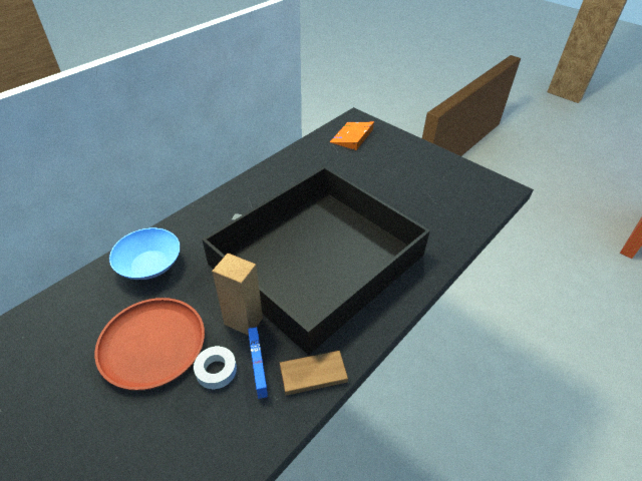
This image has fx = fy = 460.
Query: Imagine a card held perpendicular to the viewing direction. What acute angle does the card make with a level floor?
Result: 44°.
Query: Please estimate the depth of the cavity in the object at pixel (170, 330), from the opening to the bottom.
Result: 0.011 m.
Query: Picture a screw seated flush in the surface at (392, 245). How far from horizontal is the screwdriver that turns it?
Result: 90°.
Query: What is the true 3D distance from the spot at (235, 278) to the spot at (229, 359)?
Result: 0.133 m.
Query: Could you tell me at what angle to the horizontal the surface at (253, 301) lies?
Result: 90°.
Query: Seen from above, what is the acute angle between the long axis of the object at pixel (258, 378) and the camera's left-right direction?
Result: 77°.
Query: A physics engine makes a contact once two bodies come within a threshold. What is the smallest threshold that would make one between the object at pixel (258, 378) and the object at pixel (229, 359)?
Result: 0.026 m.
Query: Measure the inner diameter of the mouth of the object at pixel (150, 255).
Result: 0.117 m.
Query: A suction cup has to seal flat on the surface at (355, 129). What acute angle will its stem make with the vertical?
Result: 17°.
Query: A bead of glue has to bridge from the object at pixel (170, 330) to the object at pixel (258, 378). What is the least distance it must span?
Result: 0.070 m.
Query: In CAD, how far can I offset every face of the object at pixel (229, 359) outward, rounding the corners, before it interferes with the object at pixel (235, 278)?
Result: 0.044 m.
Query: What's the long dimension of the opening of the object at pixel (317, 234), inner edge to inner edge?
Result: 0.295 m.
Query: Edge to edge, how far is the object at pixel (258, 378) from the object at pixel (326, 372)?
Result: 0.025 m.
